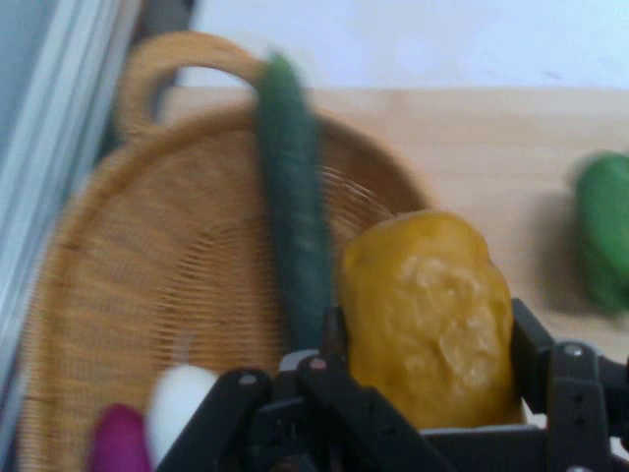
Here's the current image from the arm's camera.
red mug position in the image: no red mug in view
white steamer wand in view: false
